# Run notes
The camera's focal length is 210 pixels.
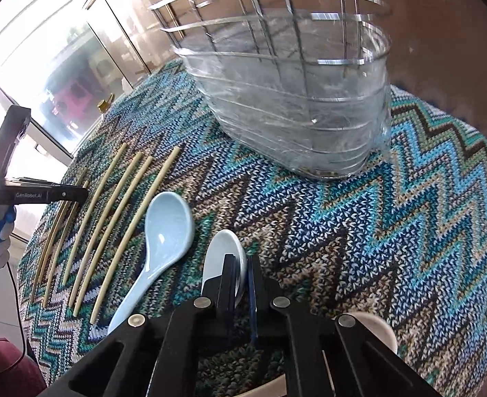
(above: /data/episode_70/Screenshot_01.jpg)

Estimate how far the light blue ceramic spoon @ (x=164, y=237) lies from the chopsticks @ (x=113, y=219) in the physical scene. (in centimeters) approx 8.1cm
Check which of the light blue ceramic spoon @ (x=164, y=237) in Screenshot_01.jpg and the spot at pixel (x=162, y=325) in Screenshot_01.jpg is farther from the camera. The light blue ceramic spoon @ (x=164, y=237) in Screenshot_01.jpg is farther.
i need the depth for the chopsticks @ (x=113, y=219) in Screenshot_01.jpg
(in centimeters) Maybe 18.3cm.
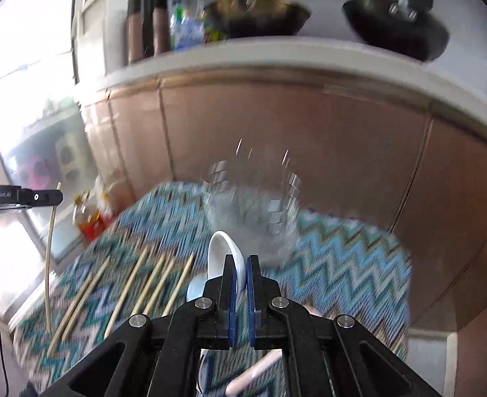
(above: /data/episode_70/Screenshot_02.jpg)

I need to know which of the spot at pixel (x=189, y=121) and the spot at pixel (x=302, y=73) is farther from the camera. Probably the spot at pixel (x=189, y=121).
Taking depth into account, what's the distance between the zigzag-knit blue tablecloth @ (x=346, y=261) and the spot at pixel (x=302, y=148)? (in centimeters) I get 21.9cm.
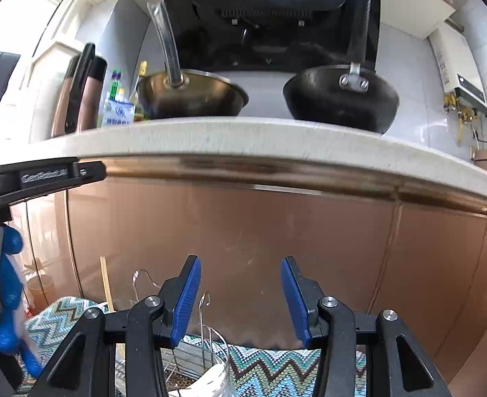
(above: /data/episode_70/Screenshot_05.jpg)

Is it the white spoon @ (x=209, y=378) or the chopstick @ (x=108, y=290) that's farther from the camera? The chopstick, I'd say.
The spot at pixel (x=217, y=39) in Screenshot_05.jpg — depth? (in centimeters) Estimated at 68.1cm.
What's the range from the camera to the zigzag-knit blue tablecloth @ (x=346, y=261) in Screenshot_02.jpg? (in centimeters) Close to 32.0cm.
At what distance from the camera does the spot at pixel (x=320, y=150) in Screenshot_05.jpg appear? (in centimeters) It's about 23.6cm away.
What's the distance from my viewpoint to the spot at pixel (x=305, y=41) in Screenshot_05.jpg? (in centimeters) Roughly 63.7cm.
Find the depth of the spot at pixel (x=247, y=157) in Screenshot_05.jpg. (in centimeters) Depth: 25.4cm.
